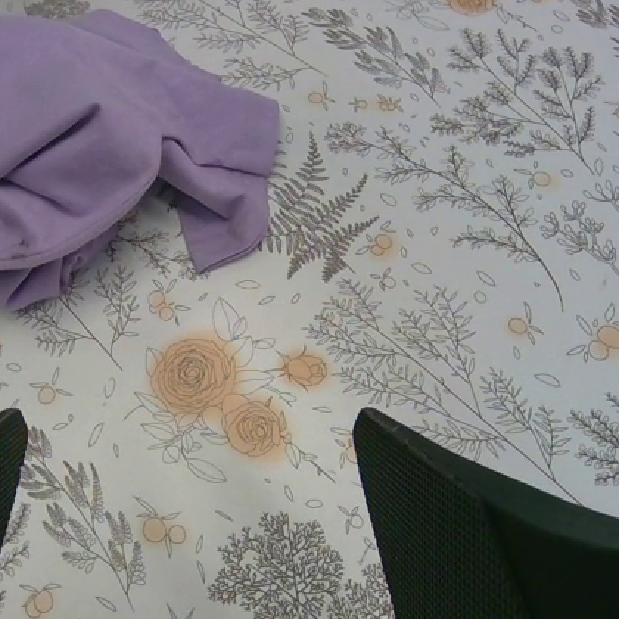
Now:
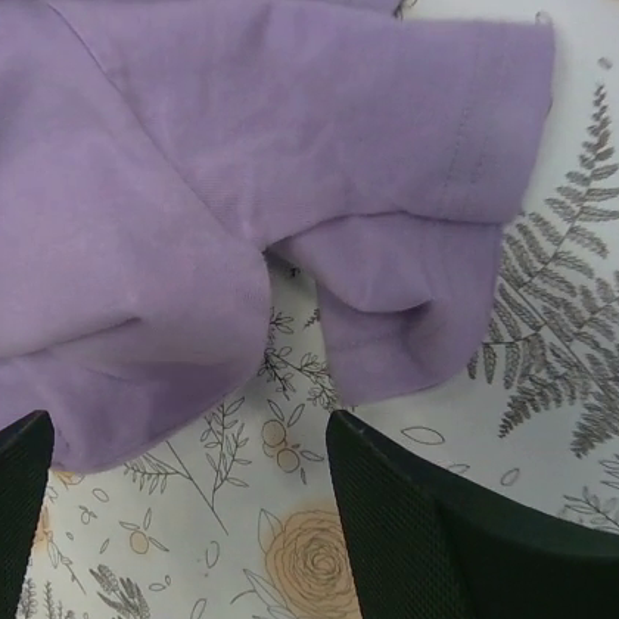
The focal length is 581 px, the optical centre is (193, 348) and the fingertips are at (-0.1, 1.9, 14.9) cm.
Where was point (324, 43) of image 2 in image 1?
[180, 80]
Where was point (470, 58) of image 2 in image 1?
[245, 99]
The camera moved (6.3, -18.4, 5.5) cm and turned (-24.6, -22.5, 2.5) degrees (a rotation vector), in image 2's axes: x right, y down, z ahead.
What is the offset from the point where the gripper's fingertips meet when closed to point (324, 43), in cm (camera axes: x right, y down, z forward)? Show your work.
Same point in image 1: (180, 80)
Lens distortion: small
With the camera's turn undone = (180, 80) rotated by (24.6, 22.5, -2.5) degrees = (443, -385)
Disparity in y = -385 - 43 = -428 px
Pixels from centre = -385 - 348 = -733 px
Depth = (focal length · move down - pixels from centre · move ahead) / disparity = (581 · (-18.4) - (-733) · 5.5) / (-428) = (-10690.4 - (-4031.5)) / (-428) = -6658.9 / (-428) = 15.6 cm
Right of the camera = (x - centre x) · depth / focal length = (324 - 193) · 15.6 / 581 = 3.5 cm
Down from the camera = (y - centre y) · depth / focal length = (43 - 348) · 15.6 / 581 = -8.2 cm
From the fingertips = (right, down, depth) - fingertips = (3.5, -8.2, 15.6) - (-0.1, 1.9, 14.9) = (3.6, -10.1, 0.7) cm
If I closed now, would that point be between the fingertips? no
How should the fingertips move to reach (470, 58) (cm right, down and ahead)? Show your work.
Same point in image 1: (245, 99)
Lens distortion: small
With the camera's turn undone = (245, 99) rotated by (24.6, 22.5, -2.5) degrees = (553, -388)
Disparity in y = -388 - 58 = -446 px
Pixels from centre = -388 - 348 = -736 px
Depth = (focal length · move down - pixels from centre · move ahead) / disparity = (581 · (-18.4) - (-736) · 5.5) / (-446) = (-10690.4 - (-4048)) / (-446) = -6642.4 / (-446) = 14.9 cm
Right of the camera = (x - centre x) · depth / focal length = (470 - 193) · 14.9 / 581 = 7.1 cm
Down from the camera = (y - centre y) · depth / focal length = (58 - 348) · 14.9 / 581 = -7.4 cm
From the fingertips = (right, down, depth) - fingertips = (7.1, -7.4, 14.9) - (-0.1, 1.9, 14.9) = (7.2, -9.3, 0.0) cm
If I closed now, would that point be between the fingertips? no
